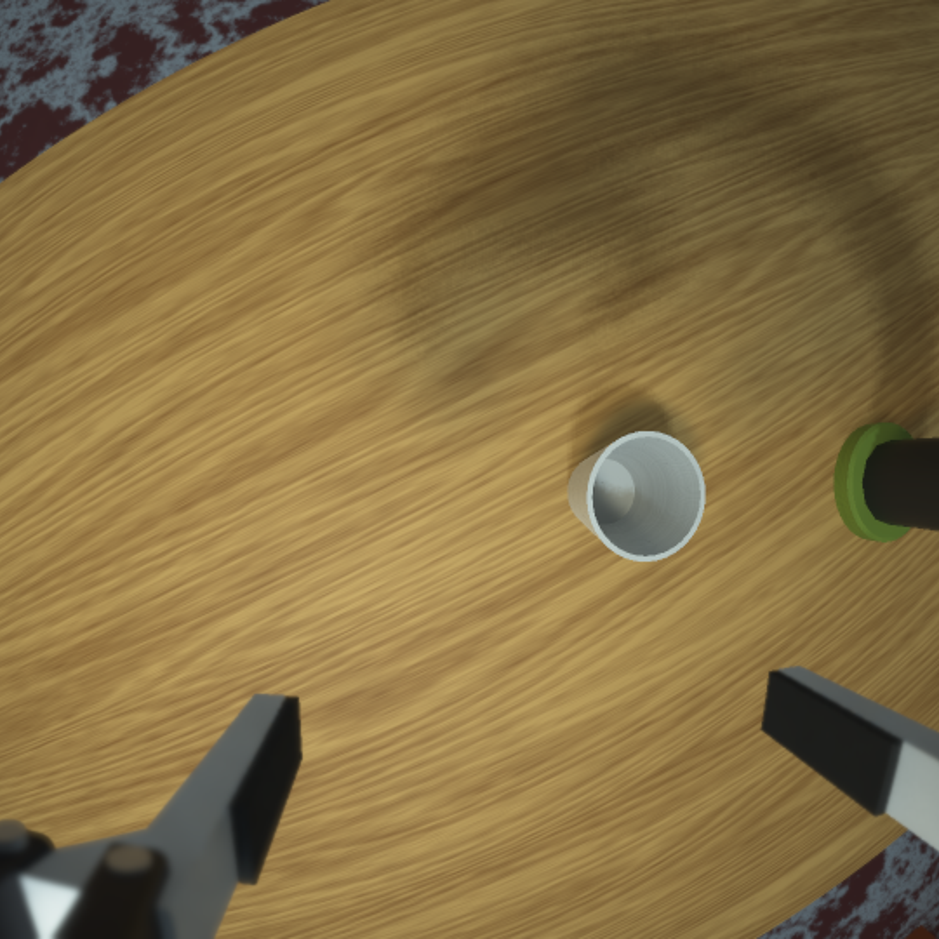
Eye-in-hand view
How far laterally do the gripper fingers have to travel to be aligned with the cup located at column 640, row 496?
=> 122mm to the right
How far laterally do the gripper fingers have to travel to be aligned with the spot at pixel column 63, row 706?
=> 282mm to the left
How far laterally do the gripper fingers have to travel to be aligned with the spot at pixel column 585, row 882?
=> 110mm to the right
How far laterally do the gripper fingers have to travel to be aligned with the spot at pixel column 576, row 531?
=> 82mm to the right
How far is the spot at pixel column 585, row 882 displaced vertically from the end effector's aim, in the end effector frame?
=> 268mm down
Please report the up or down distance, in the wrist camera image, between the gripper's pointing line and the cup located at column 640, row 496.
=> 28mm up
